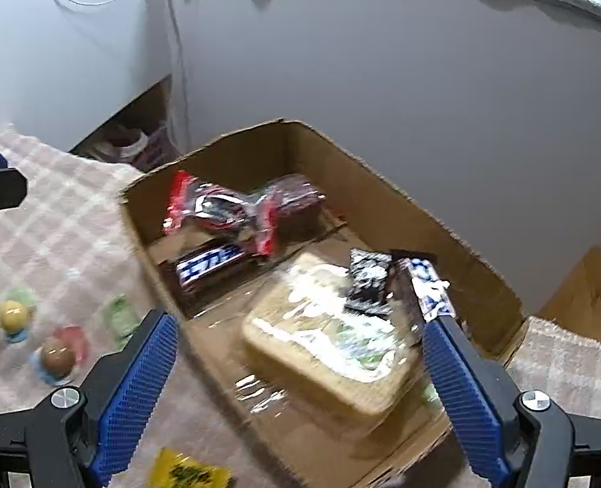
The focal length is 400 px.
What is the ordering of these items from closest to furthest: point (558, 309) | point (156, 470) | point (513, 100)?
point (156, 470) → point (513, 100) → point (558, 309)

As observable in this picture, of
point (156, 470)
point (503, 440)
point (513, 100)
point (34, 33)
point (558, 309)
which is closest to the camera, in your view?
point (503, 440)

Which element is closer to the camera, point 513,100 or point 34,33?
point 34,33

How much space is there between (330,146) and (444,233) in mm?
119

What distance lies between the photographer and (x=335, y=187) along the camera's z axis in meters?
0.33

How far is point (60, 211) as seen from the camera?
0.34 m

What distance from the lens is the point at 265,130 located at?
1.087ft

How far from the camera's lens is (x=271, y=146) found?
13.62 inches

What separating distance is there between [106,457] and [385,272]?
211 millimetres

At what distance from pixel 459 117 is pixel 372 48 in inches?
7.27

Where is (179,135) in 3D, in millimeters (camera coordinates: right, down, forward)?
(-295, -261, 917)

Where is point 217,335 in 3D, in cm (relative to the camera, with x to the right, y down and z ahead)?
(-5.8, 6.4, 27.1)

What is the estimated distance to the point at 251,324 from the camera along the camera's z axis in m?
0.24

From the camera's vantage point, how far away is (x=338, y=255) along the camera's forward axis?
317 mm

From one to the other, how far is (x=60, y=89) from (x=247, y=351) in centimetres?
57.0

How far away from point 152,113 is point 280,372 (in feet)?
2.65

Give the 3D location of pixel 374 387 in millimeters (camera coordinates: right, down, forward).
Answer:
(41, 81, 212)

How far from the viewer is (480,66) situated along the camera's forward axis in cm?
53.2

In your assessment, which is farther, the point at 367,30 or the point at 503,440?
the point at 367,30

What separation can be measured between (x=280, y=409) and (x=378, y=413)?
0.06m

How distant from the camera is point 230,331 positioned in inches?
10.74

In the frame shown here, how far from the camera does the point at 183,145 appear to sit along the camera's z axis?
0.94m

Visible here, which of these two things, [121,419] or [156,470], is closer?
[121,419]
